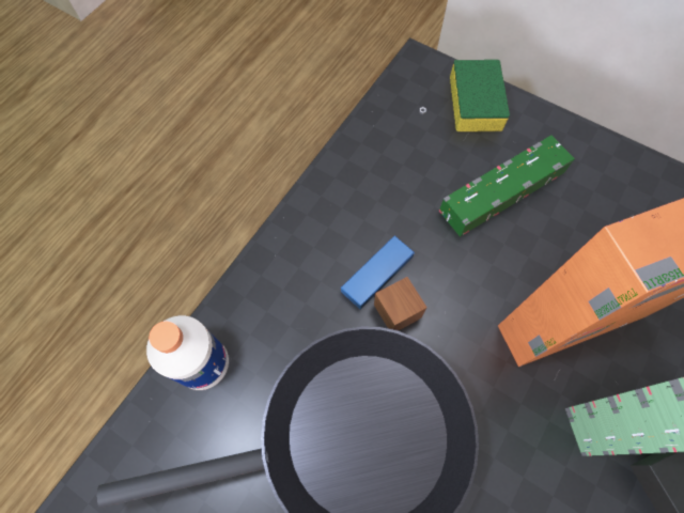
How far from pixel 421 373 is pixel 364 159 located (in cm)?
32.5

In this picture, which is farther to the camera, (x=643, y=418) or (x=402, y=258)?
(x=402, y=258)

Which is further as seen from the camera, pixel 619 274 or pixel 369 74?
pixel 369 74

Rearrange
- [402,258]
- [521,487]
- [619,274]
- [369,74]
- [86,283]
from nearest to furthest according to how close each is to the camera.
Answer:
[619,274], [521,487], [402,258], [86,283], [369,74]

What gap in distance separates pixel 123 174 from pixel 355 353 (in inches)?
50.15

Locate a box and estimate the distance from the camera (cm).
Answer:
(504, 185), 67.5 cm

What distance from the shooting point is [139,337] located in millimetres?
1379

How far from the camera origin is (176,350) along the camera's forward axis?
50.2 cm

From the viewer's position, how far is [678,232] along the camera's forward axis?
37.0 cm

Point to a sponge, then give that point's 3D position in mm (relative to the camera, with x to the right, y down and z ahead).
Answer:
(479, 95), at (206, -241, 738)

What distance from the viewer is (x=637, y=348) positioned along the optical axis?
623mm

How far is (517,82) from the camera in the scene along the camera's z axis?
1.01m

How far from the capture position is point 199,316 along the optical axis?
2.114 feet

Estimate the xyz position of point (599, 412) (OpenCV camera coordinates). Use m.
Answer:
(0.271, 0.164, 0.519)

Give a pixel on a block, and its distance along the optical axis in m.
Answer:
[377,271], 0.648 m

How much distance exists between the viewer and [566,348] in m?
0.62

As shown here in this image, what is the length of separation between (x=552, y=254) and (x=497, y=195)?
0.367 ft

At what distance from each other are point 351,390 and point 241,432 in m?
0.14

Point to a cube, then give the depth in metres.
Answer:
(400, 305), 0.600 metres

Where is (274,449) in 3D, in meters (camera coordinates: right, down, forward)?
(-0.076, 0.216, 0.552)

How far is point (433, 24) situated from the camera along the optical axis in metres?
1.84
